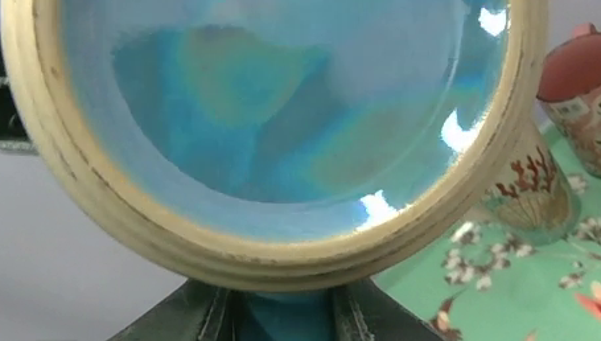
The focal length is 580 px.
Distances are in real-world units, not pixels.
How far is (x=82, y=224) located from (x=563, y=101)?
1.677ft

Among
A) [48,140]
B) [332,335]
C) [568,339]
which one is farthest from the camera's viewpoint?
[568,339]

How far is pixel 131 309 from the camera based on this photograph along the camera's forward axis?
2.293 feet

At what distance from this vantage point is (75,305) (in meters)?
0.677

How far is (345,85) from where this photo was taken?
89mm

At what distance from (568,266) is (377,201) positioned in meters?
0.520

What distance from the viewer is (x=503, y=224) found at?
0.584 meters

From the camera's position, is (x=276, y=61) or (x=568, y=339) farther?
(x=568, y=339)

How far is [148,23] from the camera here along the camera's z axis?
8.5cm

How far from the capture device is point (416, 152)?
0.089 m

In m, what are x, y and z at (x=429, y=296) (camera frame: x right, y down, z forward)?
(0.143, 0.140, 0.636)

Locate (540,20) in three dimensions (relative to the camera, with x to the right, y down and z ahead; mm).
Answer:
(36, -22, 86)

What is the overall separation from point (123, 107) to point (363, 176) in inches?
1.50

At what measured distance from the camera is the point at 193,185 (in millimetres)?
88

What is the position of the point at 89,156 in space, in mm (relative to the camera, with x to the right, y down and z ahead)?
(-29, -2, 79)

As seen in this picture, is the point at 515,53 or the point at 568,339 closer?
the point at 515,53

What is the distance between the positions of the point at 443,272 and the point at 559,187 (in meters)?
0.165

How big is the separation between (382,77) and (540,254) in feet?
1.777

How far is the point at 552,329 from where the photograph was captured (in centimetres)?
51.2

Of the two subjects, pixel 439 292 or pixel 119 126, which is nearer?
pixel 119 126

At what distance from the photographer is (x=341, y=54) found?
0.089 meters

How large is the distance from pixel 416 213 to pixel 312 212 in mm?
16

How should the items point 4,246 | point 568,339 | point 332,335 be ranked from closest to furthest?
point 332,335 → point 568,339 → point 4,246
